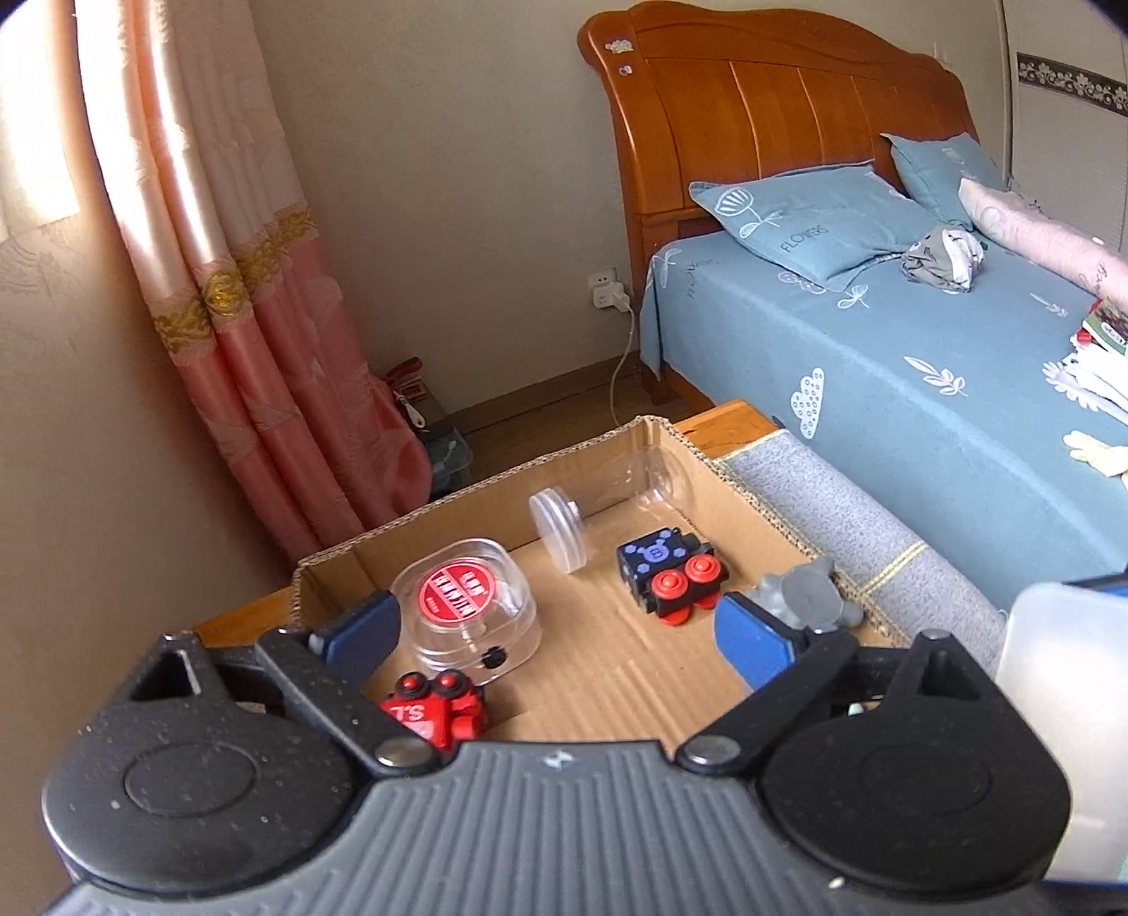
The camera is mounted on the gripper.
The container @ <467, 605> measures 7.3 cm across.
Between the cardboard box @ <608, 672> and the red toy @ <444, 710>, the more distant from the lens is the cardboard box.
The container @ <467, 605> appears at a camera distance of 27.2 cm.
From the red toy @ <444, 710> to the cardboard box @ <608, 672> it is 9.2 cm.
